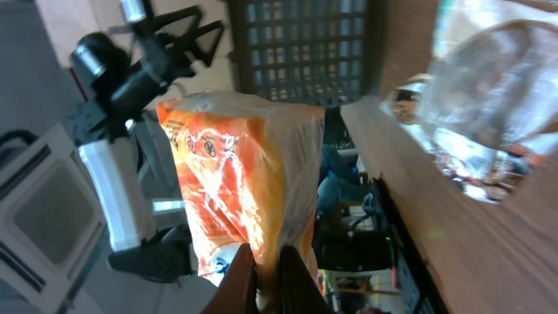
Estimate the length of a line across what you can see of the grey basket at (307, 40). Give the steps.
True size ≈ 26.5 cm
Opposite edges: (234, 54), (377, 54)
Size in pixels = 377 - 234 = 143 px
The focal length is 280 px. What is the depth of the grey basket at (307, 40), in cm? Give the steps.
Depth = focal length × true size / size in pixels = 280 × 26.5 / 143 = 51.9 cm
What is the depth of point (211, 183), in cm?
9.5
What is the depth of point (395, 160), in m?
0.494
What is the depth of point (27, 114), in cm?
257.3
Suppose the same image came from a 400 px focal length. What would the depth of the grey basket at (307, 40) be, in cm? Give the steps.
Depth = focal length × true size / size in pixels = 400 × 26.5 / 143 = 74.1 cm
